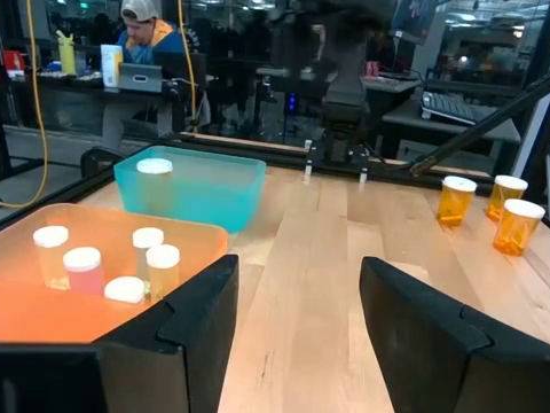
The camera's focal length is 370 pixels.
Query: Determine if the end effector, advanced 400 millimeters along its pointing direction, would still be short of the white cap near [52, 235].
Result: no
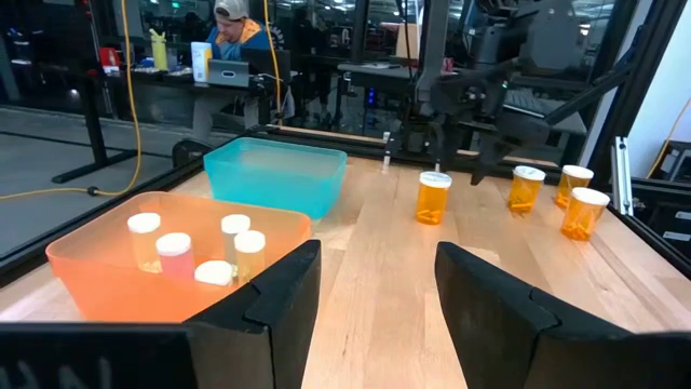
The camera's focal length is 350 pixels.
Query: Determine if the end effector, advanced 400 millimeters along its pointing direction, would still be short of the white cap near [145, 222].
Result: no
